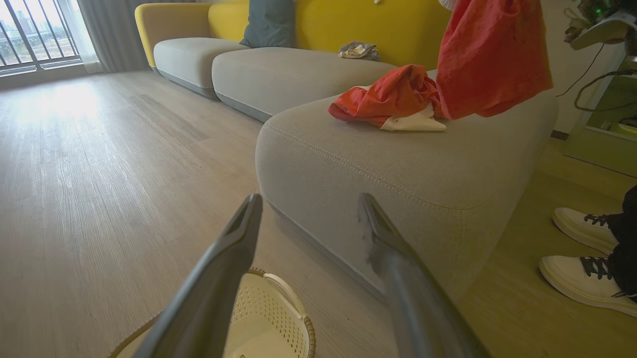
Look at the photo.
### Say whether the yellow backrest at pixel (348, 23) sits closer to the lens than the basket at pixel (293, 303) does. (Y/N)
N

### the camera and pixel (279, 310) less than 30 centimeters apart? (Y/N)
N

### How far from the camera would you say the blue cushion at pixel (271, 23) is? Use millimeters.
approx. 1543 millimeters

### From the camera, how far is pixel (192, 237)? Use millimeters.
approx. 718 millimeters

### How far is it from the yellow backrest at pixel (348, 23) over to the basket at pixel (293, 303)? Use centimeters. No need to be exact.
approx. 138 centimeters

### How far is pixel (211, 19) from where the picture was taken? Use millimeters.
approx. 2235 millimeters

